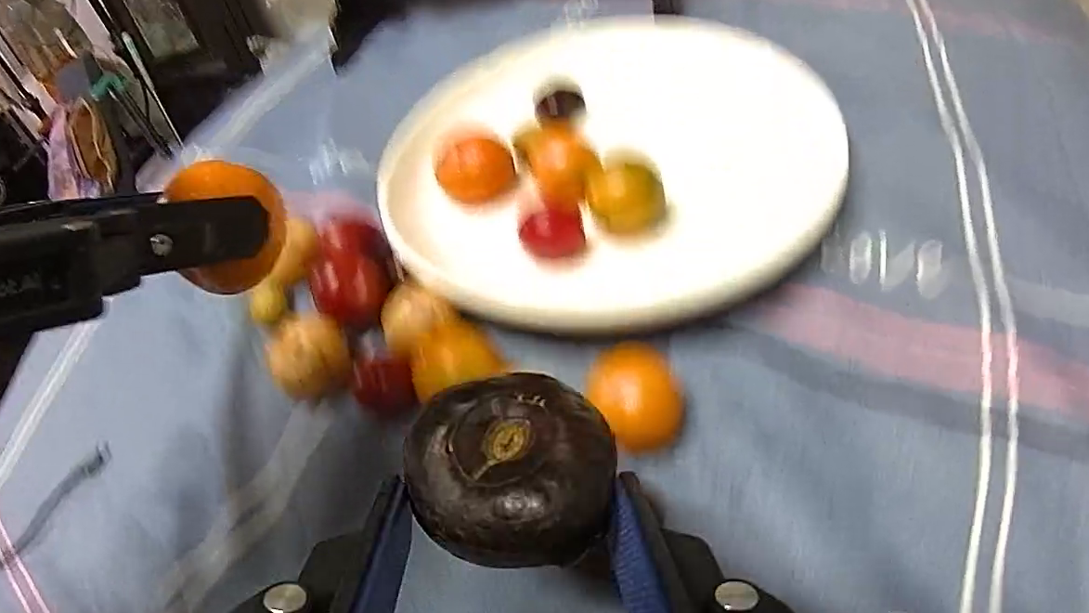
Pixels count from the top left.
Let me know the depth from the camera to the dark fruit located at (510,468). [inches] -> 4.3 inches
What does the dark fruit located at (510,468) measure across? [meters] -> 0.044 meters
